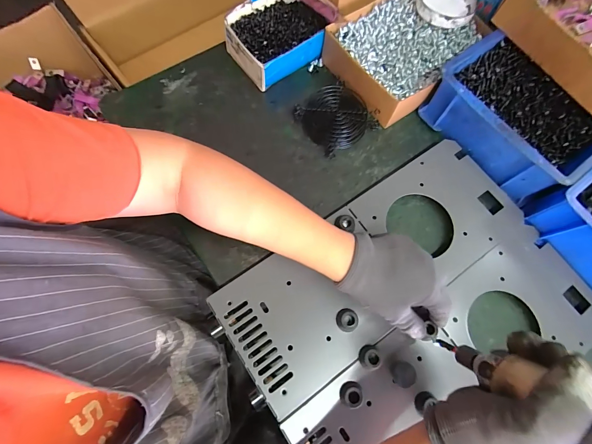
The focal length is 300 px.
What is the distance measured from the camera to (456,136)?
0.423 metres

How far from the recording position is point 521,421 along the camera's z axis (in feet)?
0.544

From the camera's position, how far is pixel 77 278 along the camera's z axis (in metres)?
0.214

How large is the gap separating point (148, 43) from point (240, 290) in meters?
0.721

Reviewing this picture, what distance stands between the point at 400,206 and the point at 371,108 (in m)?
0.148

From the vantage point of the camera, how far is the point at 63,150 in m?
0.201

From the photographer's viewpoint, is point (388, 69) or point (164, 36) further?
point (164, 36)

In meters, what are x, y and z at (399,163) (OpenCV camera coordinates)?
(0.147, -0.083, 0.421)

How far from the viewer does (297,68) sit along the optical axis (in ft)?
1.521

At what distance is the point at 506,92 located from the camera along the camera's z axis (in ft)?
1.372

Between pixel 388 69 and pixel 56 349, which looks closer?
pixel 56 349

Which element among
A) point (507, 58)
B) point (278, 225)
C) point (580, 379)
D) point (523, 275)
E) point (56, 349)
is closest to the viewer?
point (580, 379)

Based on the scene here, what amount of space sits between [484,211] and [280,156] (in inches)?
11.07

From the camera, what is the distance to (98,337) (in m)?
0.221

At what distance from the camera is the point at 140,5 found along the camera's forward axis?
67.5 centimetres

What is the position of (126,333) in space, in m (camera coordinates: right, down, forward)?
(-0.139, 0.091, 0.244)

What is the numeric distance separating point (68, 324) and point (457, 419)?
27.1 cm

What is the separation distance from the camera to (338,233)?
30.0 cm

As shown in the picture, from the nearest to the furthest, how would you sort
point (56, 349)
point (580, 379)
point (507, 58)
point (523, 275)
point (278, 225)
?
point (580, 379) < point (56, 349) < point (278, 225) < point (523, 275) < point (507, 58)

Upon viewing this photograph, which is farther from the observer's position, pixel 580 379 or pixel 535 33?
pixel 535 33

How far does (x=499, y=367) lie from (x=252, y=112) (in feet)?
1.362

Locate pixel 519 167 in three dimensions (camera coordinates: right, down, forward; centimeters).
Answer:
(27.7, -6.8, 36.9)

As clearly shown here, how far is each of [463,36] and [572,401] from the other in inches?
18.93
